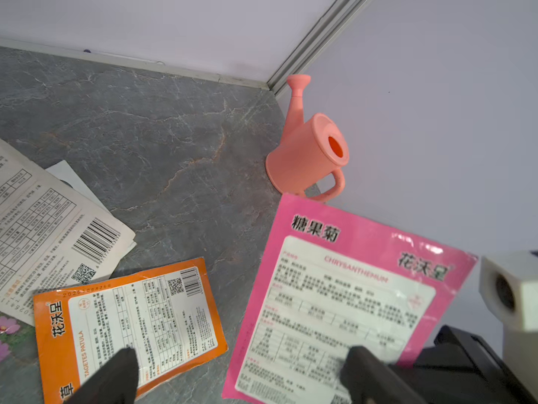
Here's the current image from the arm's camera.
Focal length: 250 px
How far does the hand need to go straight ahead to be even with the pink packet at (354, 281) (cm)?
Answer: Estimated 4.6 centimeters.
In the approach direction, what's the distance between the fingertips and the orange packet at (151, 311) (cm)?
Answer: Roughly 13.7 centimeters ahead of the tips.
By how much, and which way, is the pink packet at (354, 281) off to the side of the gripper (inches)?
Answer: That's 2.5 inches right.
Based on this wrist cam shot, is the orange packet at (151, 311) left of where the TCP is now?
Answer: yes
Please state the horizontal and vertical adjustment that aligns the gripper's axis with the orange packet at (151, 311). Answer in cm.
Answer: You'd move 9.3 centimeters left and 11.5 centimeters down.
